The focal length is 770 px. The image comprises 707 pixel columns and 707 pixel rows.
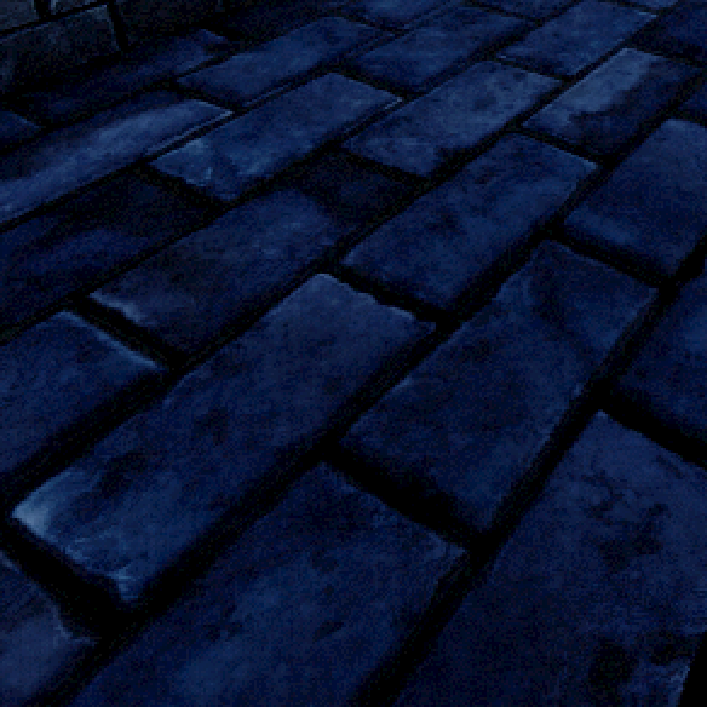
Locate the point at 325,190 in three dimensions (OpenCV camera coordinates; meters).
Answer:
(-0.05, -0.36, 1.67)

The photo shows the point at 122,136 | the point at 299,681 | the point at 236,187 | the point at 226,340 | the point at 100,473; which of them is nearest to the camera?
the point at 299,681

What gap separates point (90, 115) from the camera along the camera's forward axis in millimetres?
1971

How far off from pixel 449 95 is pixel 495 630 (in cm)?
139

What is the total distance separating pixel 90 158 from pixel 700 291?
52.3 inches

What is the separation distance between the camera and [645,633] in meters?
0.93

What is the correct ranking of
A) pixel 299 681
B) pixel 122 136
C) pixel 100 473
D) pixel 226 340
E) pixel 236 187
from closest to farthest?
pixel 299 681, pixel 100 473, pixel 226 340, pixel 236 187, pixel 122 136

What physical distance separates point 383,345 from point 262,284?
11.2 inches

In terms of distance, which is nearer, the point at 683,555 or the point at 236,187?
the point at 683,555

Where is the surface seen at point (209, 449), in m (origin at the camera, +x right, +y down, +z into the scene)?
(-0.19, 0.13, 1.18)

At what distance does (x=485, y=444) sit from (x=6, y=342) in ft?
2.62

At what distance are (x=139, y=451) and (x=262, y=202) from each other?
652 millimetres

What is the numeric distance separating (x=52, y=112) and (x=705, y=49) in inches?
70.9

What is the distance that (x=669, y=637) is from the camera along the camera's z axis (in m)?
0.92

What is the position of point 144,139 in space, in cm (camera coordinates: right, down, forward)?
(-47, -50, 185)

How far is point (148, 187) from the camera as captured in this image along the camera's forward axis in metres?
1.72

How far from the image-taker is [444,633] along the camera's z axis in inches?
37.4

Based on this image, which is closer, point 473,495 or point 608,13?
point 473,495

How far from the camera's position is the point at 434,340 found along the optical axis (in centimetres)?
128

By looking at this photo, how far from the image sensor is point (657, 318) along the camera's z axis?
128cm

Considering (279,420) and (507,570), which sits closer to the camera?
(507,570)

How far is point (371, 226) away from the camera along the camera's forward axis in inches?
60.6

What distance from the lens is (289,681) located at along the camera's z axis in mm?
927
